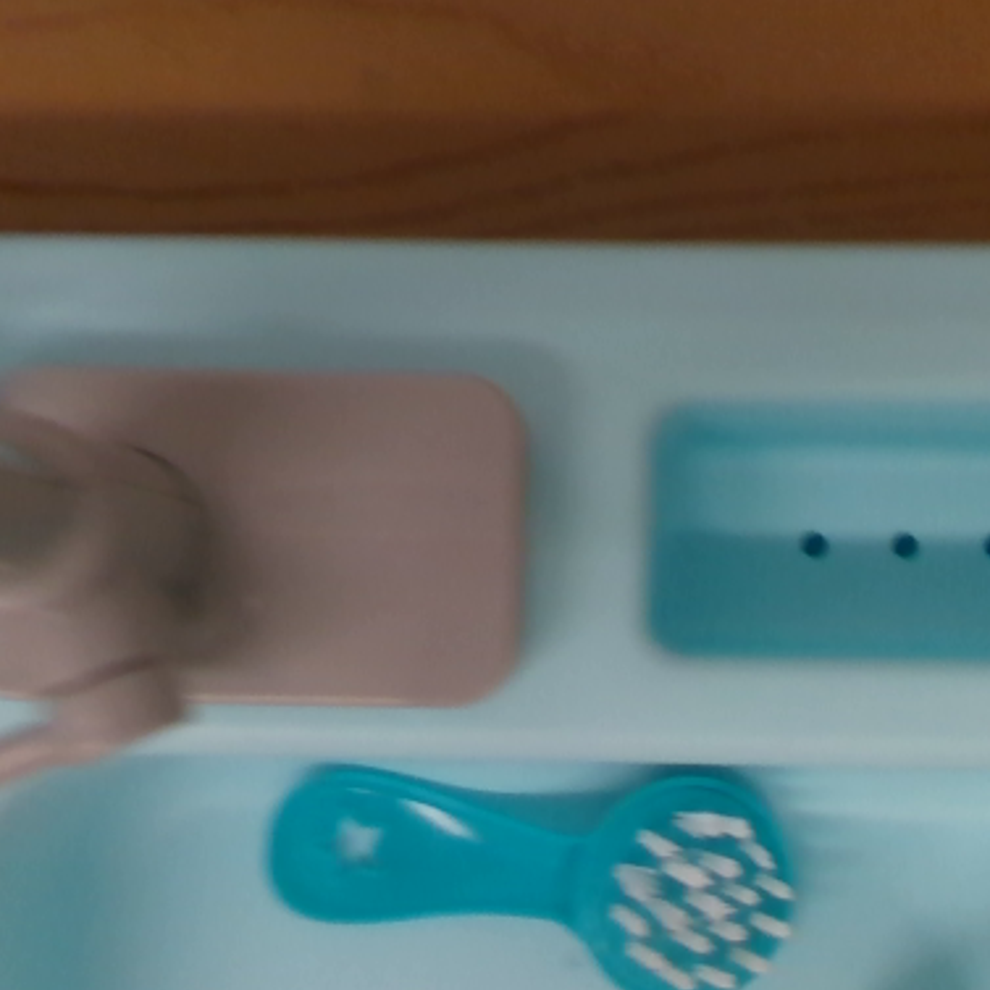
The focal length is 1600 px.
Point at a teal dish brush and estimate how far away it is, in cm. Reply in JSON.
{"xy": [673, 888], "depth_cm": 28.5}
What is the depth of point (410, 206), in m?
0.346
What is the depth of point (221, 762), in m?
0.300
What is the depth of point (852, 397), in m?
0.248
